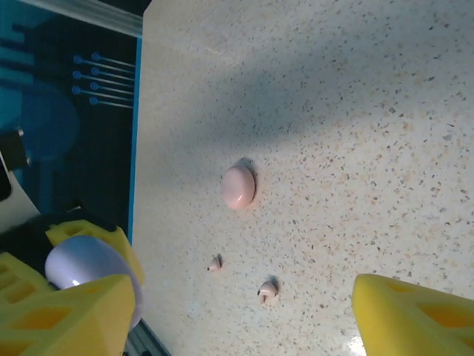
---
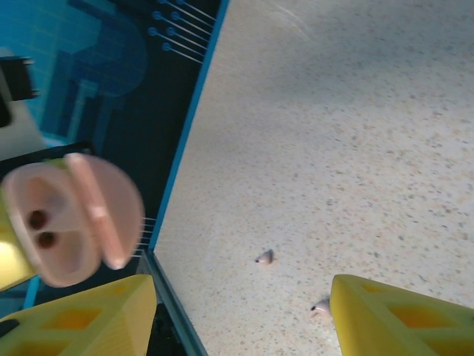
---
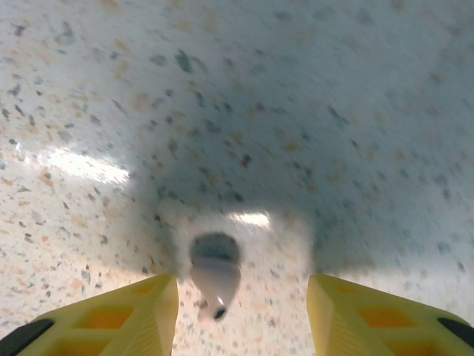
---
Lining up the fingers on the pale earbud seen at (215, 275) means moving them 0.9 centimeters to the left and 0.4 centimeters up.
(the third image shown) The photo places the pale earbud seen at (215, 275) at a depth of 9.2 centimeters.
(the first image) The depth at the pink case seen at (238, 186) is 31.2 centimeters.
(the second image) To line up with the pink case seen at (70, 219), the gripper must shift left.
